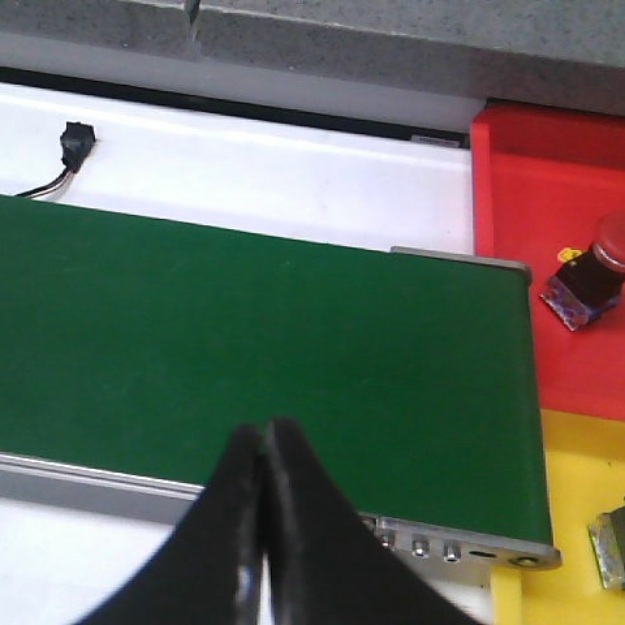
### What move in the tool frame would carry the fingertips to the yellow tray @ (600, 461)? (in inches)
Right by 7.6 in; down by 5.7 in; forward by 8.2 in.

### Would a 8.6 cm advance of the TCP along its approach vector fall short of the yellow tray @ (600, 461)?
Yes.

